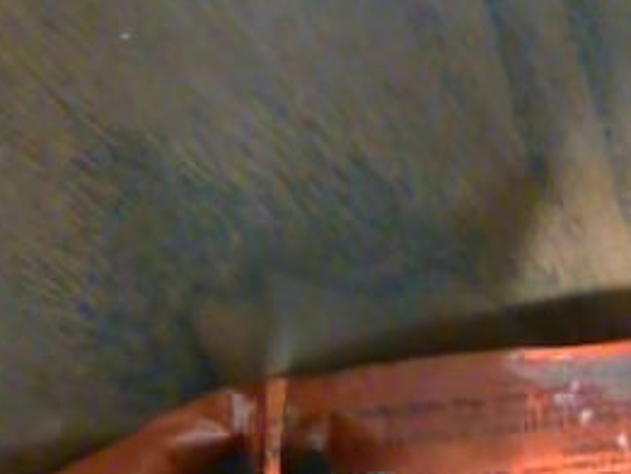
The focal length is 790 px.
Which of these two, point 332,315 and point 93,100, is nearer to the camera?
point 93,100

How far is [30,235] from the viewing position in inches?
2.88

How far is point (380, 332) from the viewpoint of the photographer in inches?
3.91

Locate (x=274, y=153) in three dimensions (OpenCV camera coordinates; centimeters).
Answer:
(-0.4, -0.9, 8.0)

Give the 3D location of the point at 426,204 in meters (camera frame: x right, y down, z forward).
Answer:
(0.013, -0.004, 0.092)

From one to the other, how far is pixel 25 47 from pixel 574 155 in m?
0.066

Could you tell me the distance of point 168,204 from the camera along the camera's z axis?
3.07 inches

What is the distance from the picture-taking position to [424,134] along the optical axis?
8.7 centimetres

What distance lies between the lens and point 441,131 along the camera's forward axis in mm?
88

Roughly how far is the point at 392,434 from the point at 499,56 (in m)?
0.047

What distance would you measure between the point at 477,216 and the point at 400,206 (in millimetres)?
11

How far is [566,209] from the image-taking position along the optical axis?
0.102 m

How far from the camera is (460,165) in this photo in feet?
0.299

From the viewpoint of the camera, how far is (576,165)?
99 mm

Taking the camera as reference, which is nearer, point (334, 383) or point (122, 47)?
point (122, 47)

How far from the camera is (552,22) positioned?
86 mm

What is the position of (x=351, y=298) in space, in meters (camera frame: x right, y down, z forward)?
(0.004, 0.007, 0.095)

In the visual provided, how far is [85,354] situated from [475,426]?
0.163 feet

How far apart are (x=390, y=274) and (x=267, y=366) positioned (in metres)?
0.018

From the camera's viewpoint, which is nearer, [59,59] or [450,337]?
[59,59]
